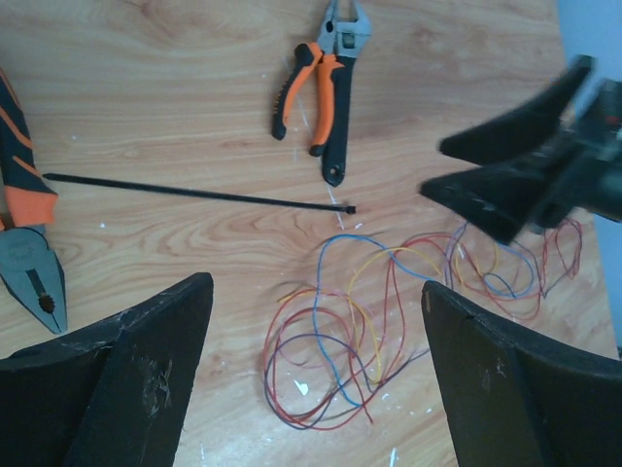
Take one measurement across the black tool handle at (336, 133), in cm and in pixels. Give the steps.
True size ≈ 13.0 cm
Edges: (332, 185), (343, 57)
Size in the image = sqrt((343 - 332)^2 + (185 - 57)^2) = 128 px
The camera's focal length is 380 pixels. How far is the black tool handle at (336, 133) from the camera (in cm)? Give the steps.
Distance = focal length * true size / size in the image = 380 * 13.0 / 128 = 38.6 cm
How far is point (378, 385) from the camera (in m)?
0.377
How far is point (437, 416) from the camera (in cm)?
41.9
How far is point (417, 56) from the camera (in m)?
0.444
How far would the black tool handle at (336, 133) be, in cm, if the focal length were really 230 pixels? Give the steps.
Distance = focal length * true size / size in the image = 230 * 13.0 / 128 = 23.4 cm
